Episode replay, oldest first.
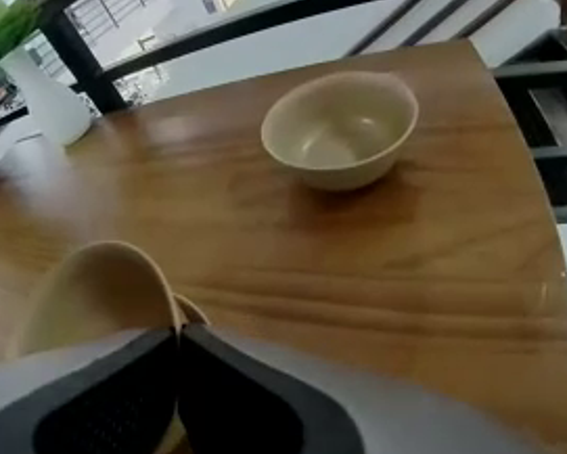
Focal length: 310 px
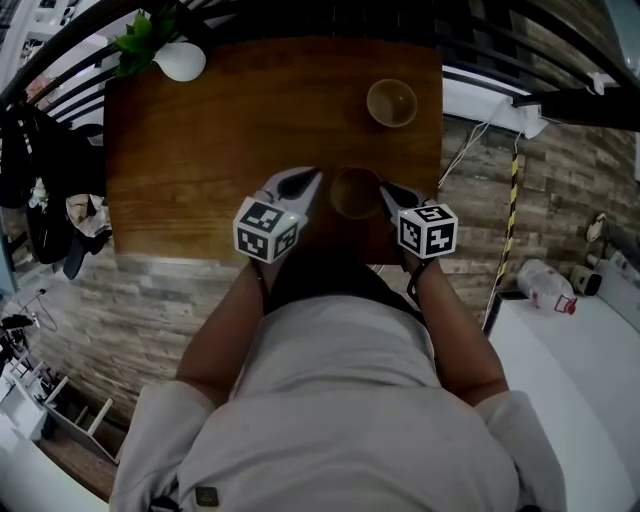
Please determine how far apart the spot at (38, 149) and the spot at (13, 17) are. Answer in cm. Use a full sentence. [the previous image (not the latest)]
distance from the spot at (38, 149) to the spot at (13, 17) is roughly 32.9 centimeters
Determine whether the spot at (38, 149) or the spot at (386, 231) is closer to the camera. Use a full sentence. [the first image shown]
Comparing the spot at (38, 149) with the spot at (386, 231), the nearer to the camera is the spot at (386, 231).
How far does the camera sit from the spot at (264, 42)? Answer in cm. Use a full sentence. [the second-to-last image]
Measured from the camera, the spot at (264, 42) is 193.8 centimeters away.
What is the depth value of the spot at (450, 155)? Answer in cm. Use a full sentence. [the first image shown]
The estimated depth of the spot at (450, 155) from the camera is 25.0 centimeters.
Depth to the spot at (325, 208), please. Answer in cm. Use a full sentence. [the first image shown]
The range from the camera to the spot at (325, 208) is 25.6 centimeters.
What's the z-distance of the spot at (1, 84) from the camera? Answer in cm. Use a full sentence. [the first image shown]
From the lens, the spot at (1, 84) is about 362.5 centimeters away.
